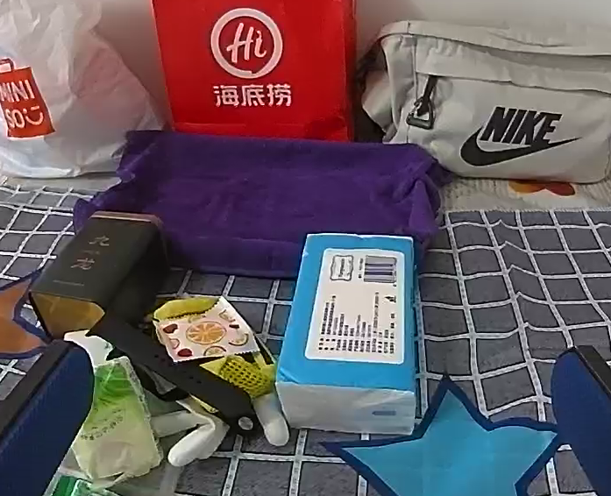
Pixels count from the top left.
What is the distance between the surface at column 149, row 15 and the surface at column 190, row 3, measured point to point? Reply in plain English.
158 millimetres or so.
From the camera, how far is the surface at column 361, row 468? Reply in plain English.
Its depth is about 334 millimetres.
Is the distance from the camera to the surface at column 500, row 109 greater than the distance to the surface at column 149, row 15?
no
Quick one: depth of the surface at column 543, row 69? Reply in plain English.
It's roughly 550 millimetres from the lens.
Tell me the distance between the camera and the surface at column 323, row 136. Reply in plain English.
Roughly 643 millimetres from the viewpoint.
